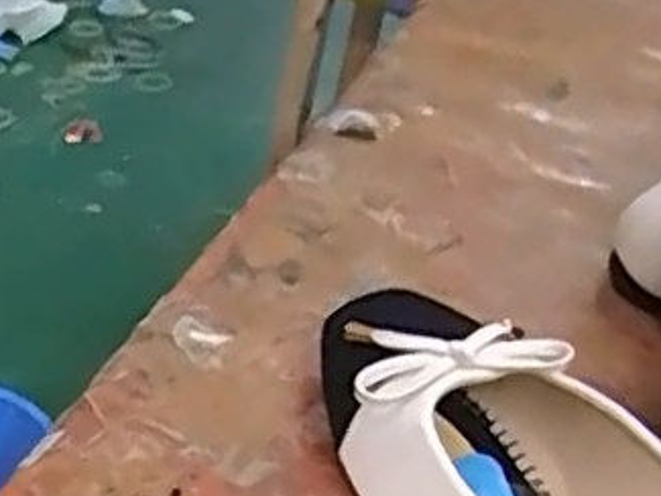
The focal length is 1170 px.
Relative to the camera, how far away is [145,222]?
2.086m

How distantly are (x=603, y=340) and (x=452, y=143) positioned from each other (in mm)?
165

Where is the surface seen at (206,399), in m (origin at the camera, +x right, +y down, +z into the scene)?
(-0.046, 0.056, 0.429)

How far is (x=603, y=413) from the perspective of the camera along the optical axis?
399 millimetres

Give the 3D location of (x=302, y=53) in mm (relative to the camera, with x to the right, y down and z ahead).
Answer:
(-40, -260, 1610)

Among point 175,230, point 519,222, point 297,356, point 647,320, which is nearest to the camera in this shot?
point 297,356

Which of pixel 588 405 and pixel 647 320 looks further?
pixel 647 320

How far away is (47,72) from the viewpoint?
223.3 cm

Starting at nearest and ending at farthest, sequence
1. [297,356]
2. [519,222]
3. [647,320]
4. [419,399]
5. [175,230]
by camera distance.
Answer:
1. [419,399]
2. [297,356]
3. [647,320]
4. [519,222]
5. [175,230]

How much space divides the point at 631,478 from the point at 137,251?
1733 millimetres

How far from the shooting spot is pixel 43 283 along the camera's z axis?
203.1cm

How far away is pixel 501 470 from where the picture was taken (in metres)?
0.415

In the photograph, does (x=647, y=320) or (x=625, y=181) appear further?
(x=625, y=181)

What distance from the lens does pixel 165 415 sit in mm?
418

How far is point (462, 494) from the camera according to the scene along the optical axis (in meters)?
0.359

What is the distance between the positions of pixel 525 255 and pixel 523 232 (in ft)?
0.053

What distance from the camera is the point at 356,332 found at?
0.413 meters

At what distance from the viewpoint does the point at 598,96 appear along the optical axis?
73.1cm

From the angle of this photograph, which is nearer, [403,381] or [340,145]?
[403,381]

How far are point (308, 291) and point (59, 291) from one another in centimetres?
160.6

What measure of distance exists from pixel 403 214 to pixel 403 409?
0.197 m

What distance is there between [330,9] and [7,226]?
0.801 metres

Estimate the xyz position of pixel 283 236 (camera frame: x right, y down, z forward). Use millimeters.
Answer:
(-22, -5, 536)
